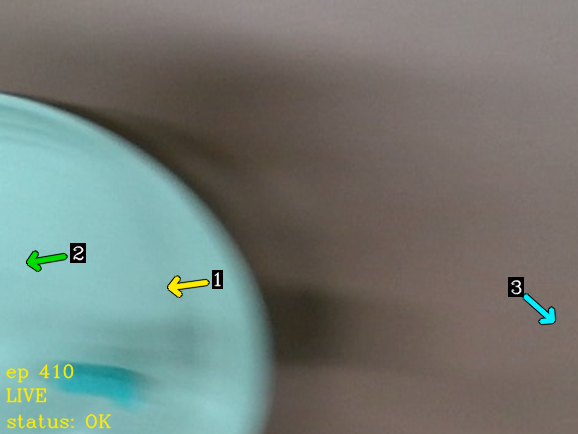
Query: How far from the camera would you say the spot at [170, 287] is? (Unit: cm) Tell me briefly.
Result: 22.9 centimeters or so.
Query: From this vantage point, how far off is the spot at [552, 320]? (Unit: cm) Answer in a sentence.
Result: The camera is 24.9 centimeters from the spot at [552, 320].
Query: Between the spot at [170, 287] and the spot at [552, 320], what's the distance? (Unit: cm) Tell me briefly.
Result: Around 15.0 centimeters, point to point.
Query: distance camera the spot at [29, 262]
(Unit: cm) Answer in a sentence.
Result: I'd say 22.4 centimeters.
